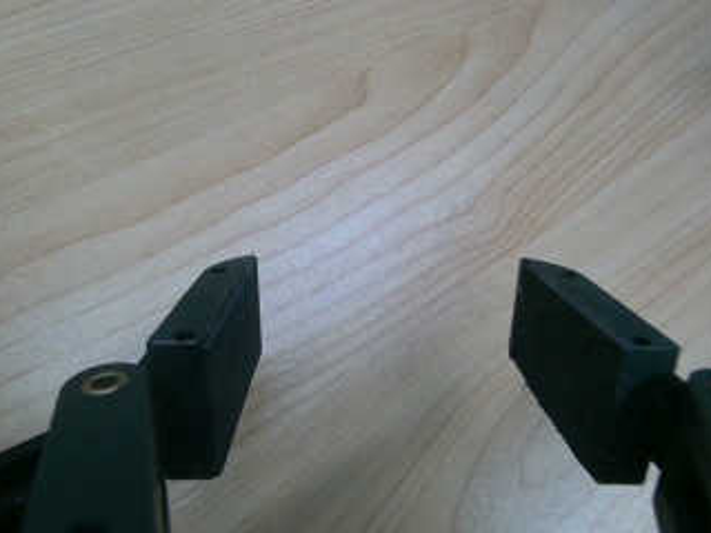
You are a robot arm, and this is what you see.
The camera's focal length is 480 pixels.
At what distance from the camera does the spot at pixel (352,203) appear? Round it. Around 14 centimetres
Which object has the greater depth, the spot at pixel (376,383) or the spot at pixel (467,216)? The spot at pixel (467,216)
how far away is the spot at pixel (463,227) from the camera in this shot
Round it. Around 15 centimetres
